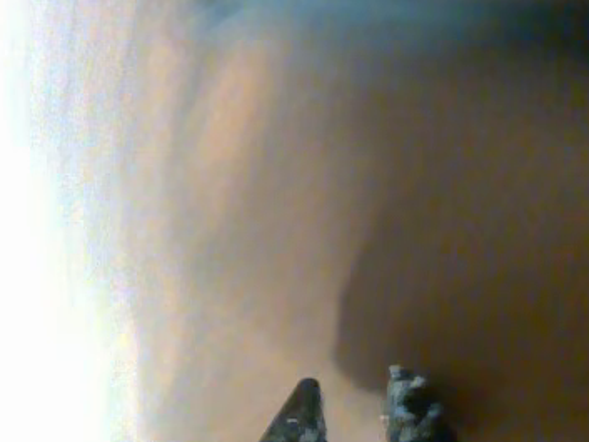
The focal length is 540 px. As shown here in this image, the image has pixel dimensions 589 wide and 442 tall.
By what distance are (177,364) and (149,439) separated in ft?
0.139

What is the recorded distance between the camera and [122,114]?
0.148 metres

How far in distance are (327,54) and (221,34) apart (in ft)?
0.098

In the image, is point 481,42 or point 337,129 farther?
point 337,129

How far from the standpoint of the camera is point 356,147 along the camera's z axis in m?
0.095

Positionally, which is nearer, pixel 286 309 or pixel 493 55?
pixel 493 55

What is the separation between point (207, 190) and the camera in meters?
0.130

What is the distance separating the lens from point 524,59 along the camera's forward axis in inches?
2.81

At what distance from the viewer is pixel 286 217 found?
11.2 centimetres

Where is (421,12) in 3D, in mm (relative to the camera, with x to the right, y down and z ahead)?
(19, -32, 81)

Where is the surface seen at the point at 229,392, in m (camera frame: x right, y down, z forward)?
(-0.017, 0.045, 0.143)

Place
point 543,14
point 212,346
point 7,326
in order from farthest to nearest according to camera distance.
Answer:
point 7,326
point 212,346
point 543,14

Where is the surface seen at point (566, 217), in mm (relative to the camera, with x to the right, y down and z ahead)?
(38, 0, 72)

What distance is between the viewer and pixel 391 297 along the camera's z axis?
3.82 inches

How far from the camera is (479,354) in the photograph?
3.26 inches

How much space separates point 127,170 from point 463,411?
0.108 metres

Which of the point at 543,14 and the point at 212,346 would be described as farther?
the point at 212,346

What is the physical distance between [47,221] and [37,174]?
0.054 ft

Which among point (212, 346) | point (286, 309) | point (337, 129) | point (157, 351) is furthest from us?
point (157, 351)

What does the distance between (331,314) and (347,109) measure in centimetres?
4.1

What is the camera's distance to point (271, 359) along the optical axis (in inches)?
5.01

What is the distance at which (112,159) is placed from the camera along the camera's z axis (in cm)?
15.7

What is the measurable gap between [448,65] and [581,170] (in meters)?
0.025
